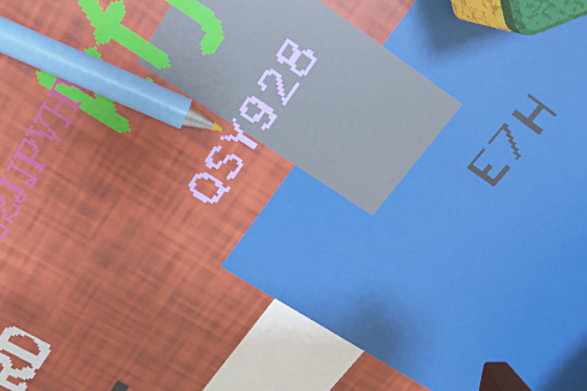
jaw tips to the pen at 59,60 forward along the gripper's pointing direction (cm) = 4.6
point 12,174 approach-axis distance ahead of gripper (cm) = 5.3
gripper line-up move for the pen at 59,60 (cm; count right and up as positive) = [-3.7, 4.8]
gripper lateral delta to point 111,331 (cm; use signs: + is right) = -3.3
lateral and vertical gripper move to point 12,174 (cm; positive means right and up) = [-5.3, 2.1]
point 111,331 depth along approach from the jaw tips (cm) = 5.4
